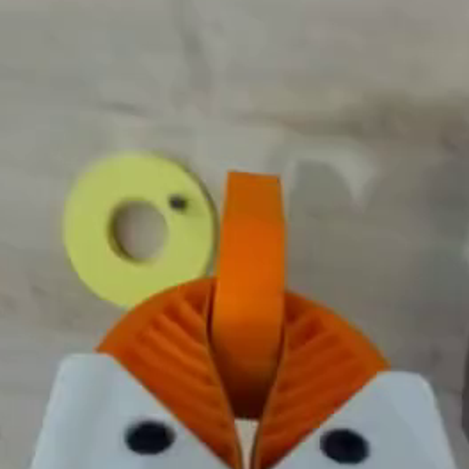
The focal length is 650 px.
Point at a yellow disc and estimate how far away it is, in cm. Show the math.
Position in the image: (135, 176)
Opposite edges: (69, 254), (205, 194)
Apparent size = √((205 - 69)² + (254 - 194)²) = 149 px
Physical size ≈ 8.9 cm
Depth = focal length × physical size / apparent size = 650 × 8.9 / 149 = 38.8 cm
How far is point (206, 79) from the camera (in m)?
0.379
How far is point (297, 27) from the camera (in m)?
0.369
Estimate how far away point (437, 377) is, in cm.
38.1
